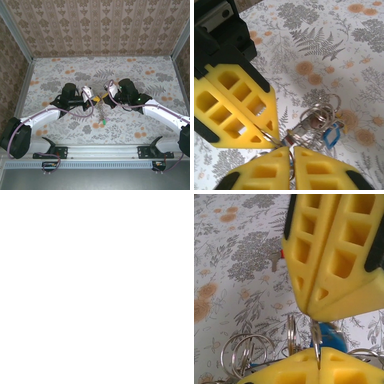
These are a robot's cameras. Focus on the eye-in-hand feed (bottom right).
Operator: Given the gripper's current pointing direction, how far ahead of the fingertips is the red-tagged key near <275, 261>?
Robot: ~0.304 m
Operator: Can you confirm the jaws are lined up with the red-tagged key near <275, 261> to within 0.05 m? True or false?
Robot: False
